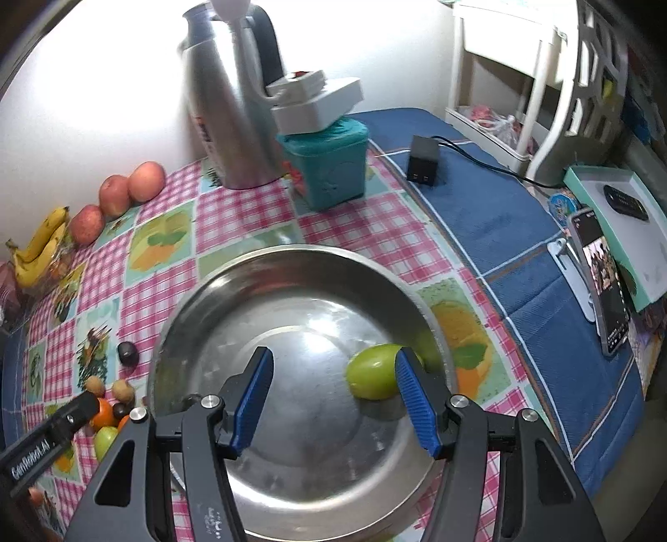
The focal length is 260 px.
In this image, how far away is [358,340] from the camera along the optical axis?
0.201 m

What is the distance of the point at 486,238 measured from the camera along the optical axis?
24.2 centimetres

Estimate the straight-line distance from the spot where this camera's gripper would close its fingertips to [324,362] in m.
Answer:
0.070

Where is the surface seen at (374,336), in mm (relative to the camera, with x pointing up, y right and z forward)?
(-39, 34, 200)

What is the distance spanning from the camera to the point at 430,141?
0.927ft

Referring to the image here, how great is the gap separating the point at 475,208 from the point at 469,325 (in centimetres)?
15.5

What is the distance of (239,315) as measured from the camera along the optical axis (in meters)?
0.218

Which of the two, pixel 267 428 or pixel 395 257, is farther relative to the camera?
pixel 395 257

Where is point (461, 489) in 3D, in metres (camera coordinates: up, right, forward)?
(-0.046, 0.030, 0.039)

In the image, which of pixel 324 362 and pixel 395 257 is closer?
pixel 324 362

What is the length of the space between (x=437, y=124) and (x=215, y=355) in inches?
20.30

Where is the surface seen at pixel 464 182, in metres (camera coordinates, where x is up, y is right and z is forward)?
(0.140, 0.178, 0.290)

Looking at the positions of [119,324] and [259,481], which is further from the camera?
[119,324]

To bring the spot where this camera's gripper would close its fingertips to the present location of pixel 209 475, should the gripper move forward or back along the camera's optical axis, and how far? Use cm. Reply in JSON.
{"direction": "back", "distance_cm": 8.3}

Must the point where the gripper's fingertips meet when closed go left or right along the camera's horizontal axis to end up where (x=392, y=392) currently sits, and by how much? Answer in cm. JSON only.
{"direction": "right", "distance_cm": 3.9}

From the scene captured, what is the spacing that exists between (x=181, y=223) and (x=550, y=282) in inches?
18.11

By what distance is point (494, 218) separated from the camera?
256 millimetres

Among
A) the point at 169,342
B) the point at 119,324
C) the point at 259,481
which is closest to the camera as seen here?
the point at 259,481

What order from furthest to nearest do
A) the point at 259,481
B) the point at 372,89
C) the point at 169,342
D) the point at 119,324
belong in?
the point at 372,89 > the point at 119,324 > the point at 169,342 > the point at 259,481

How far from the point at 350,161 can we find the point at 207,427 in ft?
0.807

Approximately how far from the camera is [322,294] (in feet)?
0.720

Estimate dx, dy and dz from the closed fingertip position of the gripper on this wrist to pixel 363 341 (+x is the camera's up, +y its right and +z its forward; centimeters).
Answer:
(-0.7, 2.4, 7.1)

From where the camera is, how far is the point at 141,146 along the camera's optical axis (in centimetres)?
31.3

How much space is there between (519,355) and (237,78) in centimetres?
39.5

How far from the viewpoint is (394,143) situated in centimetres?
34.7

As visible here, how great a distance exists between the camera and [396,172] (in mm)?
307

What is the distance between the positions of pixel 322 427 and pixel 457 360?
0.388ft
